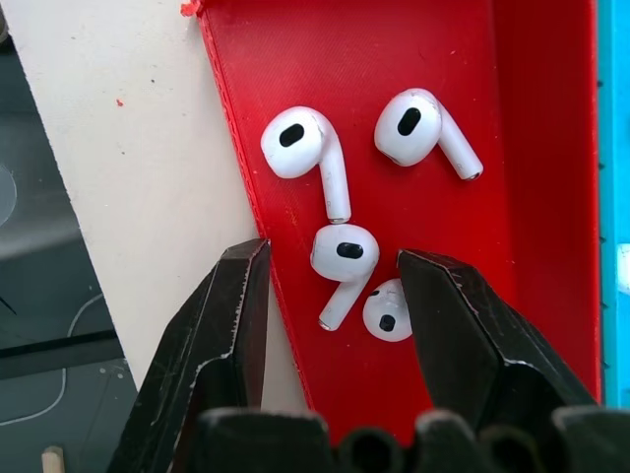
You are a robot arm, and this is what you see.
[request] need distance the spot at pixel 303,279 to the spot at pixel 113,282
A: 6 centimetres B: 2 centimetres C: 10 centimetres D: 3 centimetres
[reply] A
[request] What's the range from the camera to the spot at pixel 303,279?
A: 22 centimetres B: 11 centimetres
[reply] B
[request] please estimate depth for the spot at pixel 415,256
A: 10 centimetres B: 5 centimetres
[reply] A
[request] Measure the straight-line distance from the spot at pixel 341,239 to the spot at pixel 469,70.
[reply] 6 centimetres
